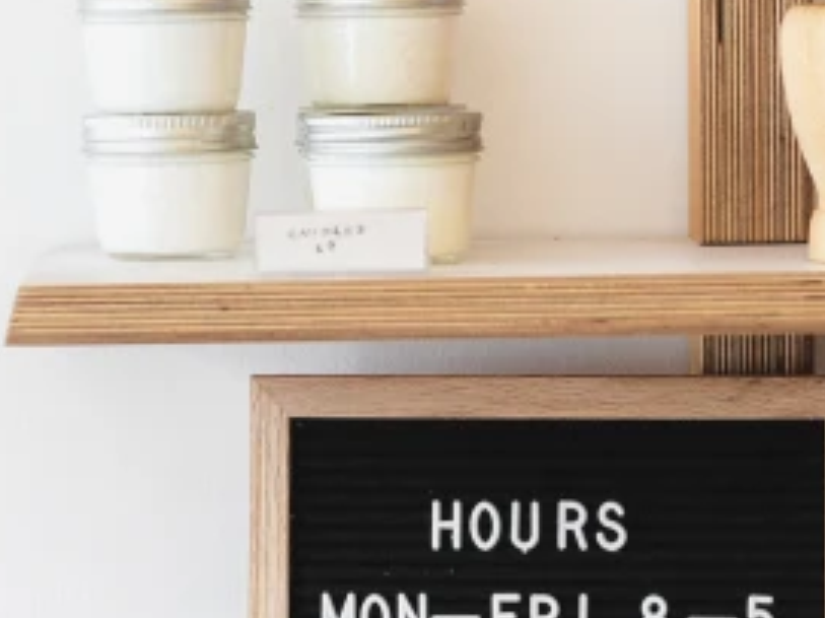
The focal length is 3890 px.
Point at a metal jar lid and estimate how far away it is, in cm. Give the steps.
Pixel: (391, 132)
Edges: (296, 132), (482, 129)
Span in pixels = √((482 - 296)² + (132 - 129)²) = 186 px
Physical span ≈ 7.4 cm
Depth = focal length · physical span / span in pixels = 3890 · 7.4 / 186 = 154.8 cm
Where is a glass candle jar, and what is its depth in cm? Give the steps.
Pixel: (400, 165)
Edges: (299, 135), (473, 187)
Span in pixels = √((473 - 299)² + (187 - 135)²) = 182 px
Physical span ≈ 7.2 cm
Depth = focal length · physical span / span in pixels = 3890 · 7.2 / 182 = 153.9 cm
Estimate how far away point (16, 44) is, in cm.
166.7
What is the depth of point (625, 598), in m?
1.617
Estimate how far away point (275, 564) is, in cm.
162.8
